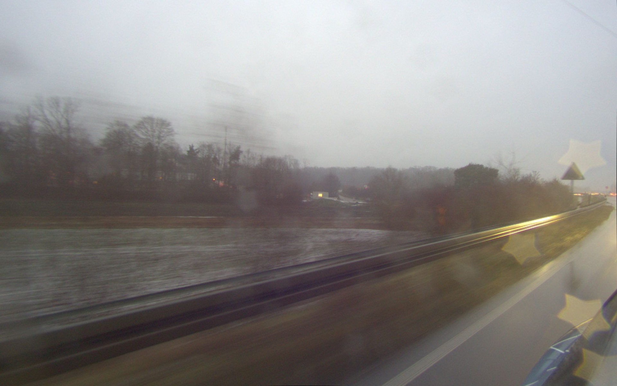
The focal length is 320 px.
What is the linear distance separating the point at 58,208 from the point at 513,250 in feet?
30.4

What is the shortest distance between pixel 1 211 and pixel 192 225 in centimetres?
237

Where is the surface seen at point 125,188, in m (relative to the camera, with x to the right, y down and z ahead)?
(-2.82, 0.00, 5.04)

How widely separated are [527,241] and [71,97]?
11.3 meters

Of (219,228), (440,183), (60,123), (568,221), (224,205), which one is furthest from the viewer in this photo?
(568,221)

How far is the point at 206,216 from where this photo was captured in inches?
222

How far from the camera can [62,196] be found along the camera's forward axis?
374cm

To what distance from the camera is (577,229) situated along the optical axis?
11782mm

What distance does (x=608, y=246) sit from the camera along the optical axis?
28.7ft

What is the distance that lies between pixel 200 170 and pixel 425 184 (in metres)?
9.86

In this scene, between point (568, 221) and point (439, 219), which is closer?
point (439, 219)

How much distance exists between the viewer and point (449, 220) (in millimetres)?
11358

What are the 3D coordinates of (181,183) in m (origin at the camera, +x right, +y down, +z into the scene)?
(-1.84, -0.08, 4.78)

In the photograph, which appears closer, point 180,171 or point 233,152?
point 180,171

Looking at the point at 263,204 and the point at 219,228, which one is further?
the point at 263,204

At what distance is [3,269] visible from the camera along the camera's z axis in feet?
66.3

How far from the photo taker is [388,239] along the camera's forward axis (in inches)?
369

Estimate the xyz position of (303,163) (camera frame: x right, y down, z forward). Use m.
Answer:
(-0.02, -0.52, 6.59)

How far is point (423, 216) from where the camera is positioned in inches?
415

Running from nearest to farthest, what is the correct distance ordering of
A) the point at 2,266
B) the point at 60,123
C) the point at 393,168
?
1. the point at 60,123
2. the point at 2,266
3. the point at 393,168

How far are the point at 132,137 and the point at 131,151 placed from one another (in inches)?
39.7

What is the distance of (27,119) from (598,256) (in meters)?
11.4

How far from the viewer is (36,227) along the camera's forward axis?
399 cm
